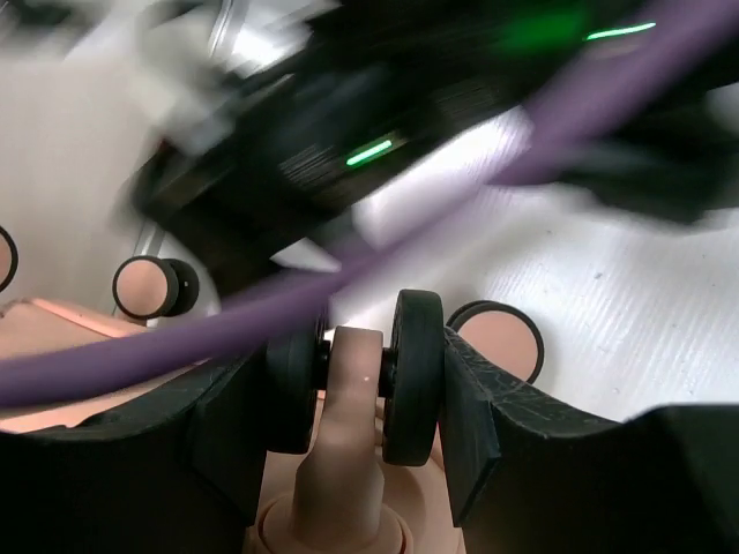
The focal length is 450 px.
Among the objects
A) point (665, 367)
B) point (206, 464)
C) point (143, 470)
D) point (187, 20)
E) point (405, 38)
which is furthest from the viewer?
point (187, 20)

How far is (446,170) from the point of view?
0.317 meters

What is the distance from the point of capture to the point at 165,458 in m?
0.069

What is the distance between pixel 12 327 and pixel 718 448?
29.0 centimetres

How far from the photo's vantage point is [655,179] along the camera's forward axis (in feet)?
0.352

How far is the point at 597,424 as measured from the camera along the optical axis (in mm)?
67

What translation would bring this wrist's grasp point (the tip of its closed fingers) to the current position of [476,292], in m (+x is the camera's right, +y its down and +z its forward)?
(0.076, -0.010, 0.156)

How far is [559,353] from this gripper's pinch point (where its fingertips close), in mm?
182

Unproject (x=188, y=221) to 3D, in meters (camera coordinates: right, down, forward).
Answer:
(-0.059, -0.020, 0.143)

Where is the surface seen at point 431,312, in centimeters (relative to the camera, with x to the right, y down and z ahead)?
(1.6, 0.8, 12.7)

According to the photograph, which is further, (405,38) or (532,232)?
(532,232)

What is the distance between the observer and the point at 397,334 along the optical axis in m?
0.126

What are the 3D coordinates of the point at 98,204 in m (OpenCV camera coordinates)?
(-0.281, -0.081, 0.459)

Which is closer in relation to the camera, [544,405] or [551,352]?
[544,405]

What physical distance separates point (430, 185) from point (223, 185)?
0.205 m

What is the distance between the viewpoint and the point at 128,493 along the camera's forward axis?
0.194 ft

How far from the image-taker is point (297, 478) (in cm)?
12.0

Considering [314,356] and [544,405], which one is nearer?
[544,405]

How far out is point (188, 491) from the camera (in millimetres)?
77

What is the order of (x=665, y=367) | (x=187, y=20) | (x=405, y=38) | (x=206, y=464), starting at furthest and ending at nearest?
(x=187, y=20), (x=665, y=367), (x=405, y=38), (x=206, y=464)

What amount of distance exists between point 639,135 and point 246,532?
0.446 ft

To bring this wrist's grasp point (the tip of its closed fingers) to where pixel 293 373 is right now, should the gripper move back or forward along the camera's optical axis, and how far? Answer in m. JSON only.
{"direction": "back", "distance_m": 0.034}

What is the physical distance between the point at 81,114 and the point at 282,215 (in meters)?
0.448

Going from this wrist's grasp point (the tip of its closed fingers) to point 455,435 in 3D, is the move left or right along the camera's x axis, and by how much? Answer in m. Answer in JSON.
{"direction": "right", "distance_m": 0.026}

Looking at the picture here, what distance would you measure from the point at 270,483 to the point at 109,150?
442 mm

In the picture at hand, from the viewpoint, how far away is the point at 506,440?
0.068m

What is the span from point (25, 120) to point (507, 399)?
24.80 inches
